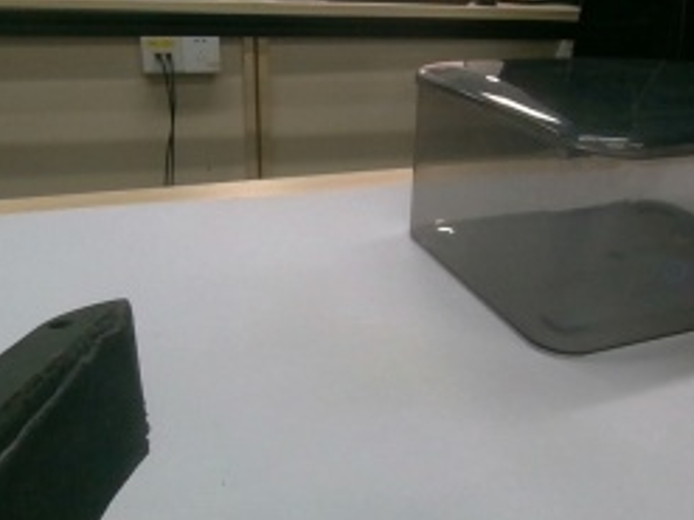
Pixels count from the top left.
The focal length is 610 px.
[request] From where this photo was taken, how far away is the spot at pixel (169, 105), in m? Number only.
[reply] 1.428
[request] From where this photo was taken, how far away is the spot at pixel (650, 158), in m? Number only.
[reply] 0.237
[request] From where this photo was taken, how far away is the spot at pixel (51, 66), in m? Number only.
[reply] 1.310
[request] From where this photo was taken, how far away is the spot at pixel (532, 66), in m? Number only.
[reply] 0.376
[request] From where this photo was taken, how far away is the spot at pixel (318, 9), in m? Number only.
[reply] 1.421
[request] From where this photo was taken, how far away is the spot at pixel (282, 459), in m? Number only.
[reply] 0.216
